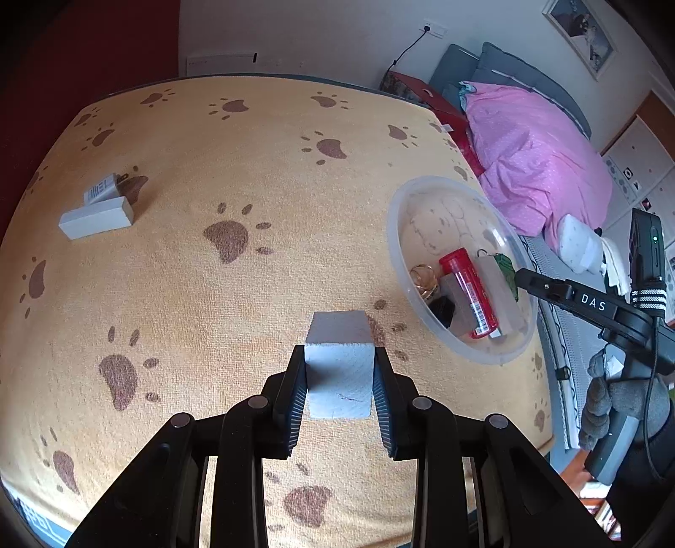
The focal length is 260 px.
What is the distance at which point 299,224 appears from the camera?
0.789 feet

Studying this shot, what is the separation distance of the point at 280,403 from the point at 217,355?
12.5cm

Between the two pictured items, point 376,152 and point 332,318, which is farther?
point 376,152

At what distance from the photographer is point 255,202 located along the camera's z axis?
0.24 metres

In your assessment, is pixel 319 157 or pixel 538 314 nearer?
pixel 319 157

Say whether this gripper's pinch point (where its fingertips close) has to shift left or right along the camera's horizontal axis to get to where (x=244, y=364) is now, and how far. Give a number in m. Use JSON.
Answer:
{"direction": "left", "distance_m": 0.070}

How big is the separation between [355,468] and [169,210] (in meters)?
0.28

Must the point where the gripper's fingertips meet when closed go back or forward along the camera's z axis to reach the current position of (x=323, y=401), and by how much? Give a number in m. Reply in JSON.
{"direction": "back", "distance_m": 0.018}

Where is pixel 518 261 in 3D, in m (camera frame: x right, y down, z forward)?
(0.251, -0.034, 0.299)

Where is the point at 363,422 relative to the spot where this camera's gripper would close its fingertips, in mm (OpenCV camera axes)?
(20, 74, 56)

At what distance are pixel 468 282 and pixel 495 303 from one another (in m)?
0.04

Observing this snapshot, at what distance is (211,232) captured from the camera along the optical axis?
0.21 meters

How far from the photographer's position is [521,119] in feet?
2.77

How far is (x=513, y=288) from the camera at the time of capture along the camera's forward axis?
271mm

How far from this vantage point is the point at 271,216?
23.5cm

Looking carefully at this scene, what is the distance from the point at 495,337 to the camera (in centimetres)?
25.0

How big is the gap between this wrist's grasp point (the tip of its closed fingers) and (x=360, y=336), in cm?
2.6

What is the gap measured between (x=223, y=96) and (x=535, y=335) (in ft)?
1.92

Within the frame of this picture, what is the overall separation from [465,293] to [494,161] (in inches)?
45.35

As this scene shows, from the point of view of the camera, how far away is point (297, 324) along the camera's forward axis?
0.668 feet

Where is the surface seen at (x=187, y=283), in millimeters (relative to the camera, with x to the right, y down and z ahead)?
(-125, -3, 190)

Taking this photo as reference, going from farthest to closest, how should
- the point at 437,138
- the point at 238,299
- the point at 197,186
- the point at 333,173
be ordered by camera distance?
the point at 437,138 → the point at 333,173 → the point at 197,186 → the point at 238,299

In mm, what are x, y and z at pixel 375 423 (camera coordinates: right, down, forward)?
(30, 111, 189)

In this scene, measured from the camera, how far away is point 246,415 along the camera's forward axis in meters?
0.07

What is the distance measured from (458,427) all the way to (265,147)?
0.32 m

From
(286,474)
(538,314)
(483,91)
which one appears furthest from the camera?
(483,91)

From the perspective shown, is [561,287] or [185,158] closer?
[561,287]
